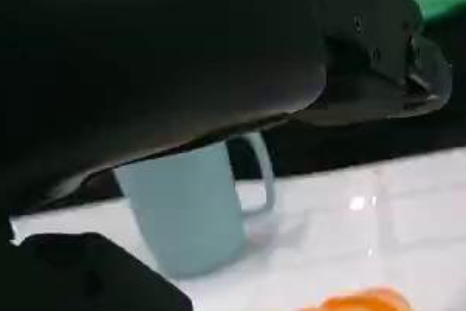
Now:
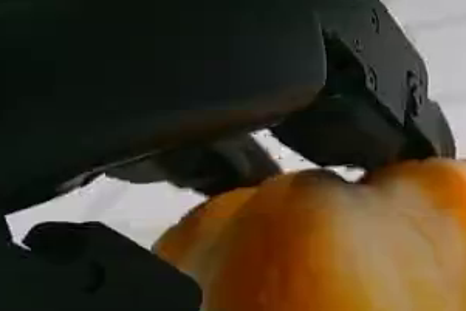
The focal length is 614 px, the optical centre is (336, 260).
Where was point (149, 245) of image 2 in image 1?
out of view
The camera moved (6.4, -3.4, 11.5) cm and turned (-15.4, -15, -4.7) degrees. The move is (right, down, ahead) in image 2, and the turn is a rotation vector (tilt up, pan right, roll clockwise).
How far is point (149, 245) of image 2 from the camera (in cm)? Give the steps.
In image 1: out of view, so can't triangulate
Depth by eye ≈ 23.9 cm
